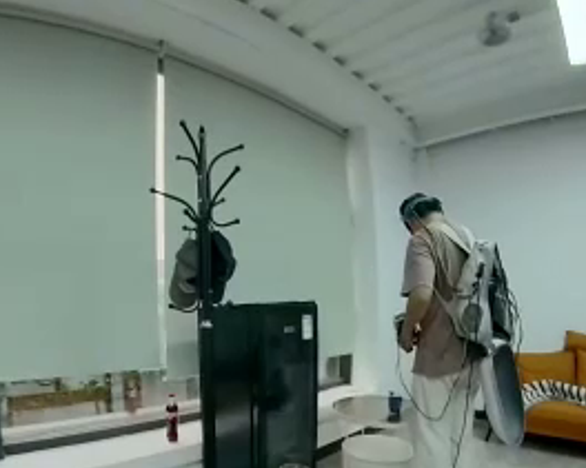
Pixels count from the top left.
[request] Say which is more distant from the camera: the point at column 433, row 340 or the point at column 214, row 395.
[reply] the point at column 433, row 340
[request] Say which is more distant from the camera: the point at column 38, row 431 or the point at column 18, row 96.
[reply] the point at column 18, row 96
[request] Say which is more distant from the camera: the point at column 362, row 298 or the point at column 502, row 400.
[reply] the point at column 362, row 298
